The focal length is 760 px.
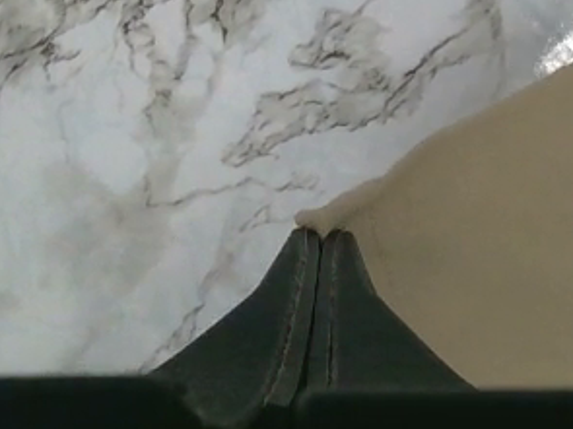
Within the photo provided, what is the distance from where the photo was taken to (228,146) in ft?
0.882

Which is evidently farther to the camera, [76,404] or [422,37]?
[422,37]

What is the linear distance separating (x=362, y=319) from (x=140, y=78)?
0.641 ft

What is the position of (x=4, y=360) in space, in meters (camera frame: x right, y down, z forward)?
(-0.101, 0.052, 0.291)

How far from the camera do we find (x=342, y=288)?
0.365ft

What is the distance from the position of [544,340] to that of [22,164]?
196 mm

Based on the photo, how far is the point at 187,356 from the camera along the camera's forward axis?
9.0 centimetres

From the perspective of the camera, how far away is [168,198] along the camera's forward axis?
275 mm

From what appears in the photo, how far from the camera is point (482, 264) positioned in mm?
262

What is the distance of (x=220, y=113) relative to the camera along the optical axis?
0.269 meters

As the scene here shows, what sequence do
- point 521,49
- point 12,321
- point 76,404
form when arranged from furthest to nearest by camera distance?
1. point 12,321
2. point 521,49
3. point 76,404

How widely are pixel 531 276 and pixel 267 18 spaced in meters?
0.128

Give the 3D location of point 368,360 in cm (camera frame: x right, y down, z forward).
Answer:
(0.9, 1.6, 8.5)

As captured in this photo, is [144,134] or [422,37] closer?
[422,37]

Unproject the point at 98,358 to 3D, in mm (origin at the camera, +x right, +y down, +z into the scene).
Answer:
(-67, 51, 284)

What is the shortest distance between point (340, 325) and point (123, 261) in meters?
0.194

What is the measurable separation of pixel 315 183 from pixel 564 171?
86 mm

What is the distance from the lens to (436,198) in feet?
0.864

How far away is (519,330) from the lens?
26.0cm

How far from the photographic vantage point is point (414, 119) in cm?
25.6

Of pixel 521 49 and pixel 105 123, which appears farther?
pixel 105 123

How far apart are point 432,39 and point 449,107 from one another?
0.079 ft

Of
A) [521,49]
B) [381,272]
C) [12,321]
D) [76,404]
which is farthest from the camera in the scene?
[12,321]
